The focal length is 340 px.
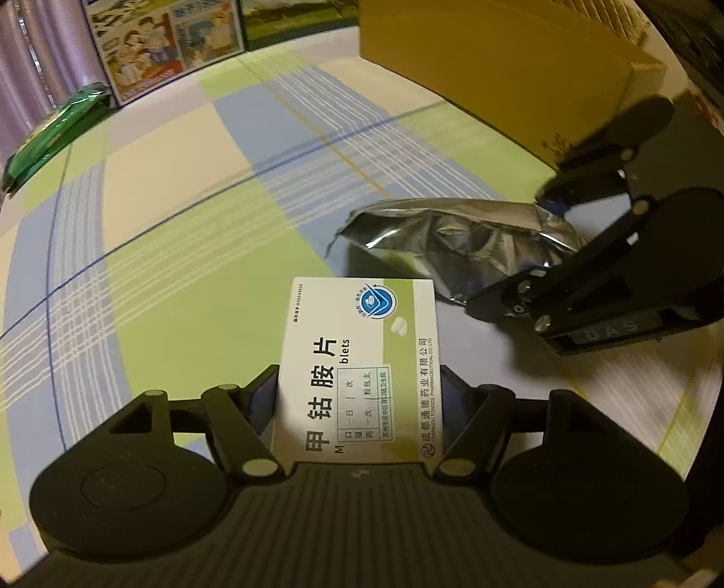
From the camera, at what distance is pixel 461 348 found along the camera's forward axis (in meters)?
0.175

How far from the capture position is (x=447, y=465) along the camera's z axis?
0.202ft

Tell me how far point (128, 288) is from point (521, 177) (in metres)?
0.320

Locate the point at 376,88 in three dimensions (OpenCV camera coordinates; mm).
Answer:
(19, -227, 333)

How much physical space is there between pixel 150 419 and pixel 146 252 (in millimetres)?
182

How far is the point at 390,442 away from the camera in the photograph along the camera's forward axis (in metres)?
0.124

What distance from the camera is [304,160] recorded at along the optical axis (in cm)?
26.5

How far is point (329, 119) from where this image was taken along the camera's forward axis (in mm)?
297

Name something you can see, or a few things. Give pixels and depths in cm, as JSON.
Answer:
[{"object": "cardboard box", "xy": [497, 68], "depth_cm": 24.3}, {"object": "crumpled silver foil pouch", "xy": [453, 239], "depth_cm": 15.0}]

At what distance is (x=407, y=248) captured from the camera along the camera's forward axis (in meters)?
0.158

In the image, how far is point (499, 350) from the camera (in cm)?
17.4

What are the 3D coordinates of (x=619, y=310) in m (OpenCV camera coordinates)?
(0.082, 0.007, 0.083)

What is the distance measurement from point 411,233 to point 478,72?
0.234 metres

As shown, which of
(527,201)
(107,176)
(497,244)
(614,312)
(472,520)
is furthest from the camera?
(107,176)

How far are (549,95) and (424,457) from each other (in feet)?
0.937

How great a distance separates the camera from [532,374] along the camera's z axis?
166 millimetres

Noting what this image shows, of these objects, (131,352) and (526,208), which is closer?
(526,208)

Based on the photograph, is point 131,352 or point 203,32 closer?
point 131,352
